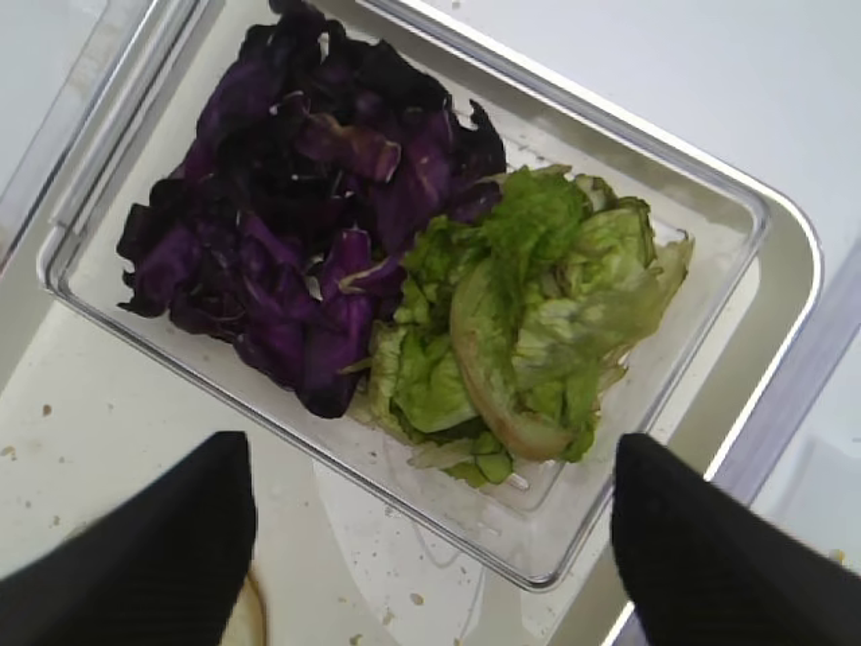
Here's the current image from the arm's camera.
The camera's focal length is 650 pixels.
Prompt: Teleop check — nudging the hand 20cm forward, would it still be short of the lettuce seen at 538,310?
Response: No

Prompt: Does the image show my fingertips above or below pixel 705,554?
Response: Above

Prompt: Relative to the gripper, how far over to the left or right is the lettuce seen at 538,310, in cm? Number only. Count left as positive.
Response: -3.4

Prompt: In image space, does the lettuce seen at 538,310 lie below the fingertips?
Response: No

